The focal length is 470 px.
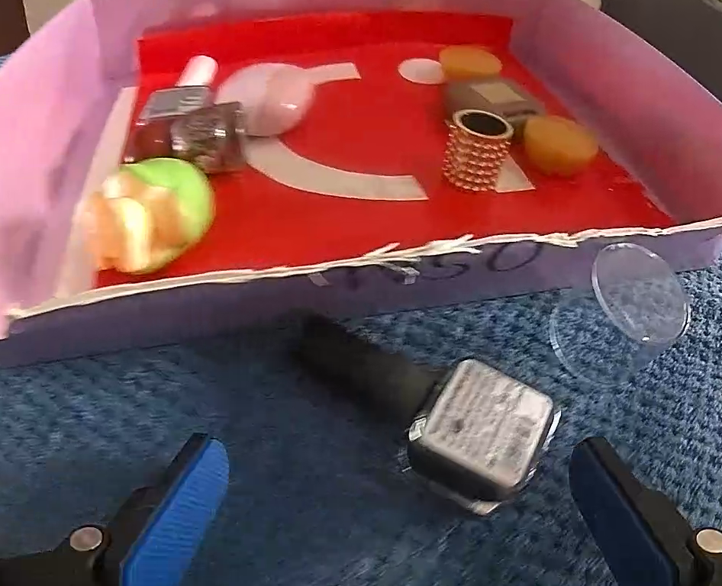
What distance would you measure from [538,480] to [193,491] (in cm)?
9.5

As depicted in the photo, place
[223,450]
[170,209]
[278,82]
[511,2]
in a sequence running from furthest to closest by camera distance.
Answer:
[511,2], [278,82], [170,209], [223,450]

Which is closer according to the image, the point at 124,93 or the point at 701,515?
the point at 701,515

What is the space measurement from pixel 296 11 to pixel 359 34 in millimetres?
44

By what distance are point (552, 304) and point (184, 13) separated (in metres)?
0.267

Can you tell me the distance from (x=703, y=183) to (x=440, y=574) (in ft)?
0.690

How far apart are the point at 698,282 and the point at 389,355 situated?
0.159 m

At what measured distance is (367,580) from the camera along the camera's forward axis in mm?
105

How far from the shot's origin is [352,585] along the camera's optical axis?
0.104 meters

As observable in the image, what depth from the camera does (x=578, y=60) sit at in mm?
260

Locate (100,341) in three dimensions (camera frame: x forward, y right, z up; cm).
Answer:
(12.8, -8.0, -1.4)

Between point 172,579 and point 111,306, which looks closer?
point 172,579

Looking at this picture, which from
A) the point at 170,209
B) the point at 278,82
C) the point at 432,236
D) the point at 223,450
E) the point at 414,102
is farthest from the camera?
the point at 414,102

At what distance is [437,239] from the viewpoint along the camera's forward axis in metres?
0.180

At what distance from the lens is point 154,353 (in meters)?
0.142

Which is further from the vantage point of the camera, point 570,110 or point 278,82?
point 570,110

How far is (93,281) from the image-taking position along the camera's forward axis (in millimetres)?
158

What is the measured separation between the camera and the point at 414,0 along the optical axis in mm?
268

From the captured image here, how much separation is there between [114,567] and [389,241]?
143 mm

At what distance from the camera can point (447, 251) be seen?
0.396 ft

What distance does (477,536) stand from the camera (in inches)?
4.45

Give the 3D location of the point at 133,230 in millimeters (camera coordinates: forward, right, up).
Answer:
(135, -71, 20)

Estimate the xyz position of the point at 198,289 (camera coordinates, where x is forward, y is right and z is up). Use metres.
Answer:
(0.111, -0.040, 0.001)
